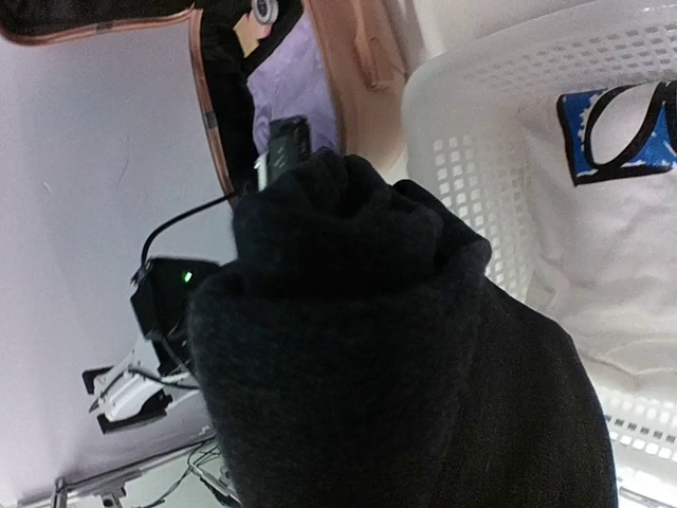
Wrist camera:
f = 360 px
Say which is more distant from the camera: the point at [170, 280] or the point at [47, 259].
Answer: point at [47, 259]
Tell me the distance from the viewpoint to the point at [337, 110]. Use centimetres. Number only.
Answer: 27.2
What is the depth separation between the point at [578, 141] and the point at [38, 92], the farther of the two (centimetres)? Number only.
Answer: 31.6
